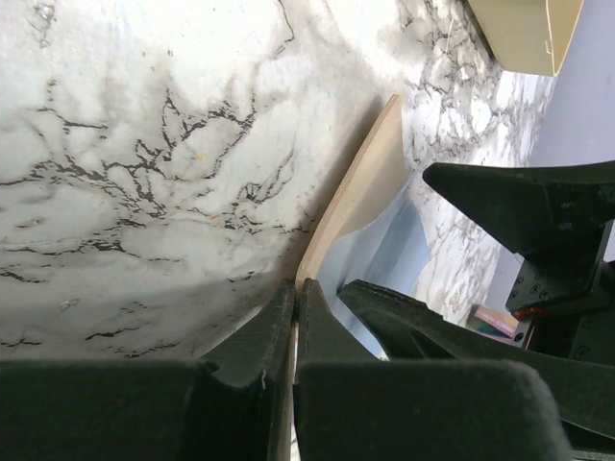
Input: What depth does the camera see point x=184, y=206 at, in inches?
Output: About 4.3 in.
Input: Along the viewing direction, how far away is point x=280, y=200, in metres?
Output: Point x=280, y=200 sits about 0.142 m away.
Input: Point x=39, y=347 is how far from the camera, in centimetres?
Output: About 8.7 cm.
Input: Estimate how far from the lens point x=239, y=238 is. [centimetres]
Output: It's 13.0 cm away.
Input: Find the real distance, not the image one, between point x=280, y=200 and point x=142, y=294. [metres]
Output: approx 0.055 m
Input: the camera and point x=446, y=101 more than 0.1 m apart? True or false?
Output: True
